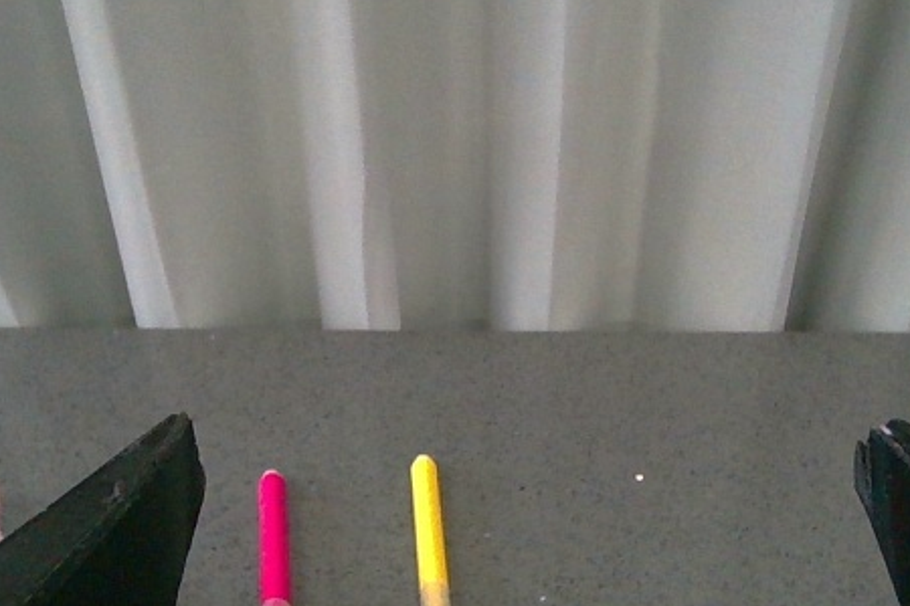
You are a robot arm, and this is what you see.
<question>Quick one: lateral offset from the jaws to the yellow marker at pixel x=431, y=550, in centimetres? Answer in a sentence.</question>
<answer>The lateral move that lines the hand up with the yellow marker at pixel x=431, y=550 is 2.0 cm left.</answer>
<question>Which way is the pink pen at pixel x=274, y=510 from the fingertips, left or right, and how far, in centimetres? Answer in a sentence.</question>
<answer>The lateral offset of the pink pen at pixel x=274, y=510 from the gripper fingertips is 11.3 cm left.</answer>
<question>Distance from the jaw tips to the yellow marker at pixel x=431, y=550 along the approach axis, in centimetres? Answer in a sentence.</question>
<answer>Along the tool axis, the yellow marker at pixel x=431, y=550 sits beyond the tool tip by 22.9 cm.</answer>
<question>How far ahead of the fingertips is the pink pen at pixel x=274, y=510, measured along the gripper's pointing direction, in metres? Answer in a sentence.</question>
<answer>Moving straight along its axis, the tool tip reaches the level of the pink pen at pixel x=274, y=510 after 0.258 m.</answer>
